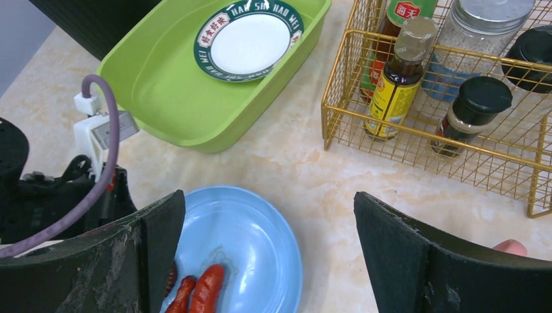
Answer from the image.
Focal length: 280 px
At what distance from the camera does point (499, 110) appear?
The depth is 0.240 m.
From the camera's point of view, is point (364, 108) or point (493, 29) farther away?
Point (364, 108), by depth.
Give the depth of point (518, 225) relative to the camera.
Point (518, 225) sits about 0.324 m away.
